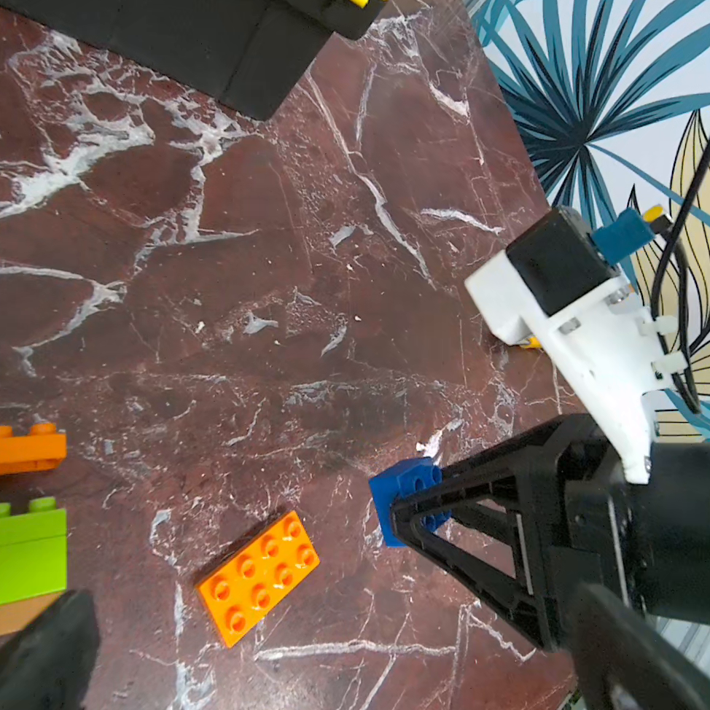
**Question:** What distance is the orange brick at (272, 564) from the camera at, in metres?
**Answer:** 0.264 metres.

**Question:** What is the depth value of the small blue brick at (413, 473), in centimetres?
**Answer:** 24.2 centimetres.

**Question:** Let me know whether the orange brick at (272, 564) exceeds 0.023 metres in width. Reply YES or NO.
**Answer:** YES.

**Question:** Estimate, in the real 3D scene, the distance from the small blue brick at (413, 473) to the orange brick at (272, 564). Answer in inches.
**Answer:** 3.6 inches.

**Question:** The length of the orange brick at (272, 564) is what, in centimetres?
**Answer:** 6.3 centimetres.

